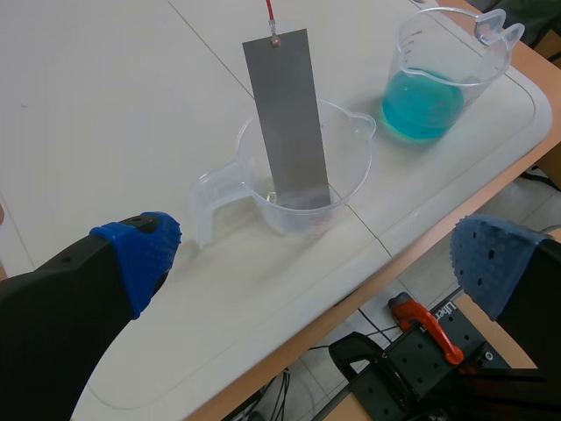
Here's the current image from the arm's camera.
[INFO] gripper opening for the blue solution: 7.0 centimeters.
[INFO] camera-to-handle at (219,188) distance: 29.7 centimeters.
[INFO] depth of the blue solution: 31.0 centimeters.
